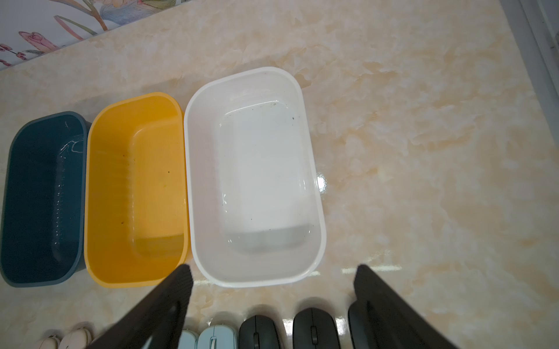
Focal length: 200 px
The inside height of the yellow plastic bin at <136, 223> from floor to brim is 6 centimetres.
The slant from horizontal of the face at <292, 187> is 1 deg.
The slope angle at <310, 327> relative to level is 24 deg.
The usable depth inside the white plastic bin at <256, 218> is 6 centimetres.
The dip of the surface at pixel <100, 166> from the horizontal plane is 87 deg.
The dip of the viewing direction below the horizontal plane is 78 deg.
